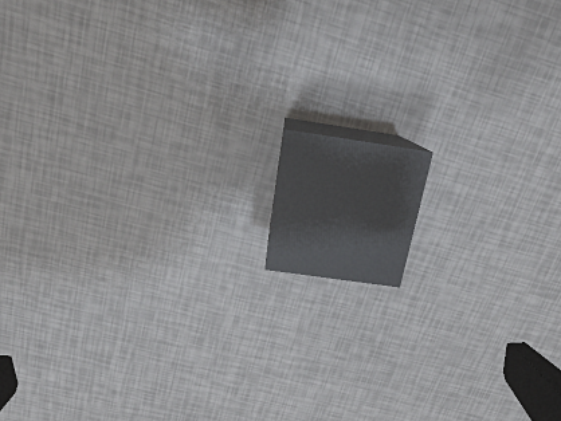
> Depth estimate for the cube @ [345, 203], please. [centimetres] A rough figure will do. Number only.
18
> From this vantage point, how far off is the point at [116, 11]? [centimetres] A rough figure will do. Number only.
21
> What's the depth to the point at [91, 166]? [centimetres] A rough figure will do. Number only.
23
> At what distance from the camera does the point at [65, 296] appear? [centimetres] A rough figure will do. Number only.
25
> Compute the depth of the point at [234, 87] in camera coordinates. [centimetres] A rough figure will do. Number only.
22
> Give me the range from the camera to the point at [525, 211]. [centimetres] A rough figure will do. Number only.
23
